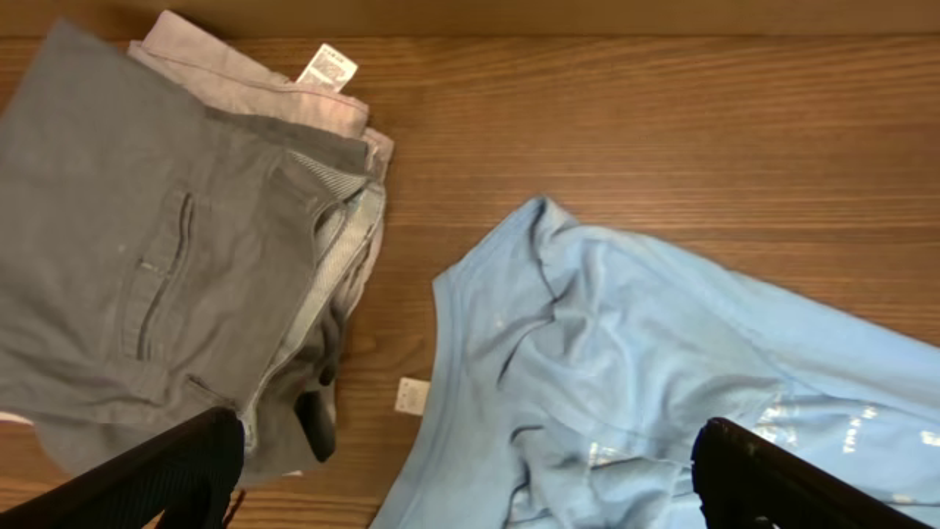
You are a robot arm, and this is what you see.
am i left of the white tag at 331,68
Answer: no
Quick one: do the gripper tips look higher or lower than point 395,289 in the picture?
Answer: lower
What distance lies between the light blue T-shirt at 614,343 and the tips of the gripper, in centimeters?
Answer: about 29.2 cm
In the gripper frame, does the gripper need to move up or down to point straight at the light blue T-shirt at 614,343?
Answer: down
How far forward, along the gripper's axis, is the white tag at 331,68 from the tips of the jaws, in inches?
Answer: about 14.4 in
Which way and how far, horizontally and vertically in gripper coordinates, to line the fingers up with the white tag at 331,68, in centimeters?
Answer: 12.0 cm left, 4.5 cm up
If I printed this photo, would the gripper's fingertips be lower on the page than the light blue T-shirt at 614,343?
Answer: yes
